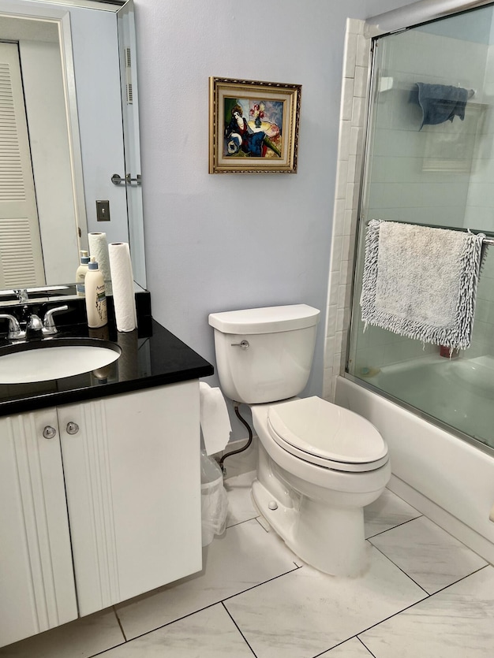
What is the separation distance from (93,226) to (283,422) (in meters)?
0.91

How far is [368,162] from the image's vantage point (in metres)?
2.11

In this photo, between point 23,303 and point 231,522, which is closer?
point 23,303

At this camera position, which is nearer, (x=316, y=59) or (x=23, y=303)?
(x=23, y=303)

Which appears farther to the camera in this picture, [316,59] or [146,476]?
[316,59]

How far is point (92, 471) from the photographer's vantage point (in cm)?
130

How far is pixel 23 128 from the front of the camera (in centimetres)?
152

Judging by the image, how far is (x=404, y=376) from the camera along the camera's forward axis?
2.11 metres

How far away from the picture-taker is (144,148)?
1.73 metres

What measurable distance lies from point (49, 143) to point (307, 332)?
1.08m

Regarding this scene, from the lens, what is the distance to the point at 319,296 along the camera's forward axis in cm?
224

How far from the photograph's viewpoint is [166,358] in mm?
1425

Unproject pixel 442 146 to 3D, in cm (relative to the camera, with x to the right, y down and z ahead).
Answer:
(72, -68, 195)

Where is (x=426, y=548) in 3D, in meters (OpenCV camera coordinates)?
(0.63, 0.78, 1.85)

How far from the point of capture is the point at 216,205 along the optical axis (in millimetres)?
1911

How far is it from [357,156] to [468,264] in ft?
2.31

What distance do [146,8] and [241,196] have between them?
66 centimetres

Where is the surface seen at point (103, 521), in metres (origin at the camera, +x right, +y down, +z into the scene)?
(-0.37, 0.50, 1.36)

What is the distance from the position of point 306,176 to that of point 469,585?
5.08 ft

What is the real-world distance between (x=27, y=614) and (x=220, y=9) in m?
1.88

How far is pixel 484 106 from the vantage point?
177cm
